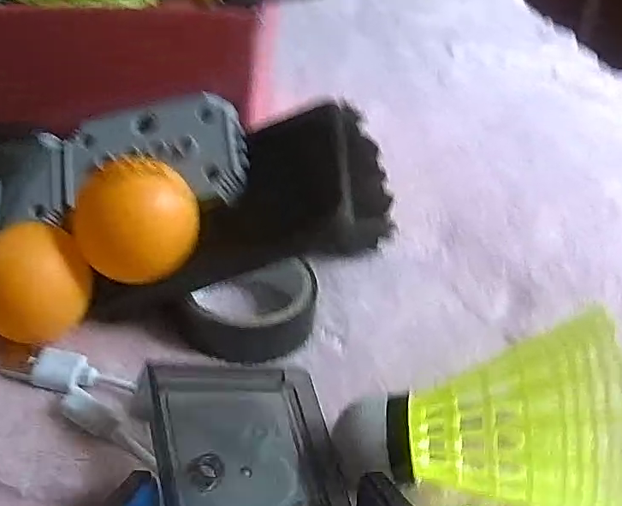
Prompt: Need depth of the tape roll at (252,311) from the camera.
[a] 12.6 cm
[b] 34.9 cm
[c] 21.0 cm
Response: c

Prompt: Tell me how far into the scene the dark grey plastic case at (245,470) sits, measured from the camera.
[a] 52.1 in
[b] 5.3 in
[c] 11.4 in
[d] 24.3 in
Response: b

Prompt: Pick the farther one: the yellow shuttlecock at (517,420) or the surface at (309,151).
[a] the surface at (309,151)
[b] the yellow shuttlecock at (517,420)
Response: a

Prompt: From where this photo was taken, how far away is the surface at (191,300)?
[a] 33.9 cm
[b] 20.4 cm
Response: b

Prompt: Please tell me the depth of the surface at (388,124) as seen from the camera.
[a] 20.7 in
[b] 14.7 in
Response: b

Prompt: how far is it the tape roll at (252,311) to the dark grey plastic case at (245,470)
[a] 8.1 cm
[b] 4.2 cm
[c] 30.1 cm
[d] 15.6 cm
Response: a

